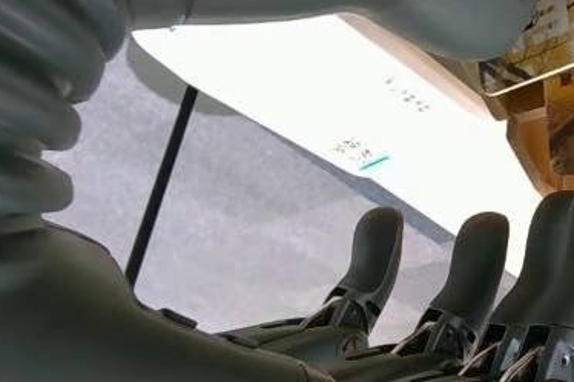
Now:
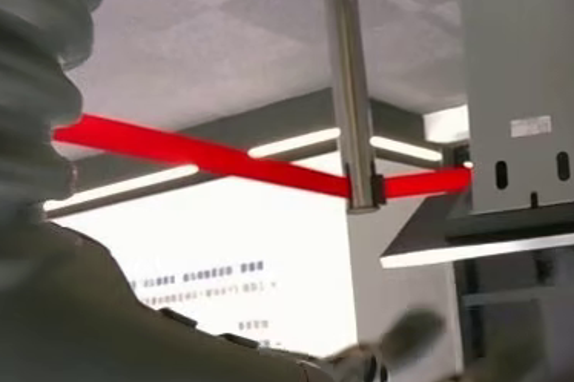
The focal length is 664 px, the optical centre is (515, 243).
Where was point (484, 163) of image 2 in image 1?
out of view
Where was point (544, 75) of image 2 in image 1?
out of view
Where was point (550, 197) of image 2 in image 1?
out of view
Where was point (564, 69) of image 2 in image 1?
out of view
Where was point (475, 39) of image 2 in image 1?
out of view
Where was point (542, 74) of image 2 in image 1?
out of view
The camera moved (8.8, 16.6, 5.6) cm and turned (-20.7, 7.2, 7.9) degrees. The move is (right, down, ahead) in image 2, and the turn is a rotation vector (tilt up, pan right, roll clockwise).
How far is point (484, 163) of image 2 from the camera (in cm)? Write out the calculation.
Match in image 1: out of view, so can't triangulate
Depth by eye ≈ 106.6 cm
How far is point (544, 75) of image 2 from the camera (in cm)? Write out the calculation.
Match in image 1: out of view, so can't triangulate
Depth by eye ≈ 107.6 cm
